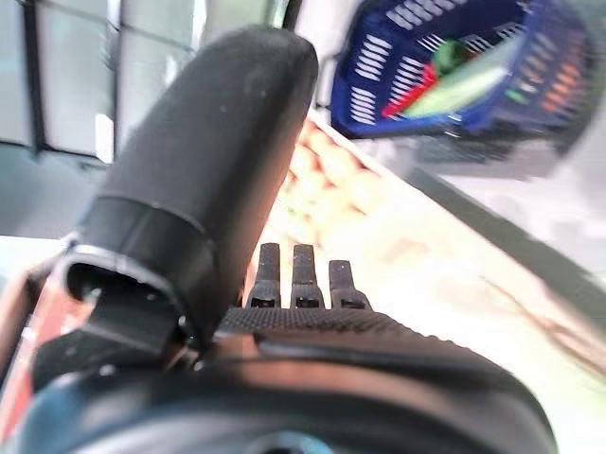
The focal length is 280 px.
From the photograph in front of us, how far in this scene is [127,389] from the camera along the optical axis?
4.8cm

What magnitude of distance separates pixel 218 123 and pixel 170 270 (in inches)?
1.35

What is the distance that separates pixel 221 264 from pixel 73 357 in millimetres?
30

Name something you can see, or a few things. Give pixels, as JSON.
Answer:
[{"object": "basket", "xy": [445, 66]}]

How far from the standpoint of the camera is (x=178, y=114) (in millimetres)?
64

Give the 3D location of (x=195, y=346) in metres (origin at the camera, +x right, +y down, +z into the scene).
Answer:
(-0.017, 0.023, 0.058)

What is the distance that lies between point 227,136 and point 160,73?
2004mm

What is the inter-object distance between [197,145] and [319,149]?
1.687ft

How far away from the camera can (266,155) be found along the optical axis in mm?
71

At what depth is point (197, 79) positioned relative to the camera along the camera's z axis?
2.75 inches

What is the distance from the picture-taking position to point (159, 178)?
5.6 centimetres

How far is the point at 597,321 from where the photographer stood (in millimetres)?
492

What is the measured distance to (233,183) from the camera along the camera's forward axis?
6.2 cm

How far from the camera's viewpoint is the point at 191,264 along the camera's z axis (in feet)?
0.176

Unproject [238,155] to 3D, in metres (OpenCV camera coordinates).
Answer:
(-0.009, -0.017, 0.064)
